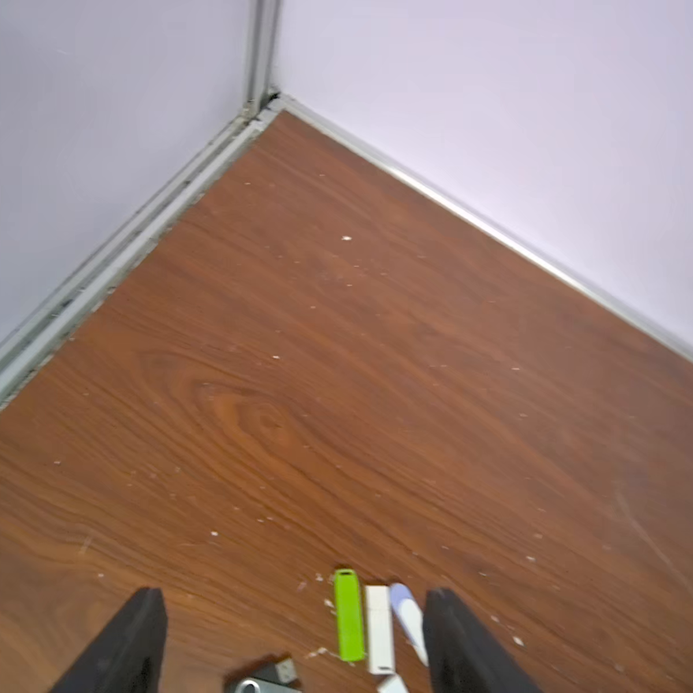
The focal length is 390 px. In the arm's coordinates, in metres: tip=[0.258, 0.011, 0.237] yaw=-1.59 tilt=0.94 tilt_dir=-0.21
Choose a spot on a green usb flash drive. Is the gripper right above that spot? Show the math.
Green usb flash drive: pixel (349, 595)
Going straight down, the gripper lands at: (221, 571)
Gap right in the picture ≈ 0.099 m
Gap up in the picture ≈ -0.016 m
Picture right, in the arm's axes = (cos(yaw), sin(yaw)) = (cos(-1.59), sin(-1.59)) = (-0.019, -1.000)
Picture up, in the arm's axes = (-sin(yaw), cos(yaw)) = (1.000, -0.019)
Move = gap right × picture right + gap up × picture up = 0.099 × (-0.019, -1.000) + (-0.016) × (1.000, -0.019) = (-0.018, -0.099) m
Target = tip + move = (0.258, 0.011) + (-0.018, -0.099) = (0.240, -0.088) m
Length of the move = √((-0.018)² + (-0.099)²) = 0.101 m
Lined up (within 0.02 m)? 0.101 ≥ 0.02, so no
